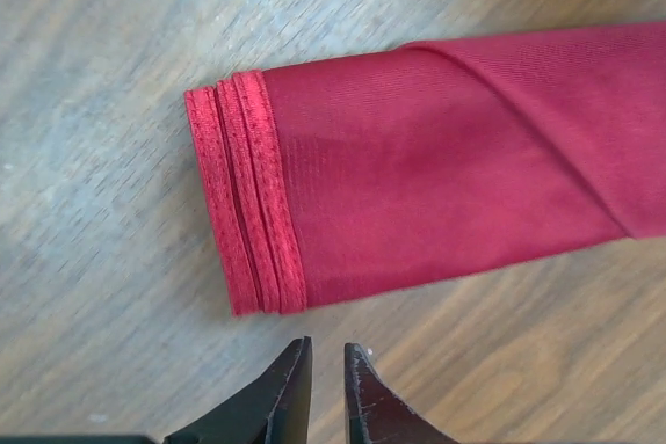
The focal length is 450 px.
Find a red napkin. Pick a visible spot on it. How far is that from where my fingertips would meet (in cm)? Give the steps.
Where the fingertips would meet: at (327, 350), depth: about 14.8 cm
Red napkin: at (420, 162), depth: about 14.6 cm
Forward = object depth - fingertip depth = 14.6 - 14.8 = -0.2 cm
Right of the fingertips: about 3.0 cm
Down from the fingertips: about -6.1 cm
Straight-line distance = sqrt(forward^2 + right^2 + down^2) = sqrt((-0.2)^2 + 3.0^2 + (-6.1)^2) = 6.8 cm
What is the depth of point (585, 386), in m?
0.22
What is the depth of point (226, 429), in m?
0.08
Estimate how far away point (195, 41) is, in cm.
13.0
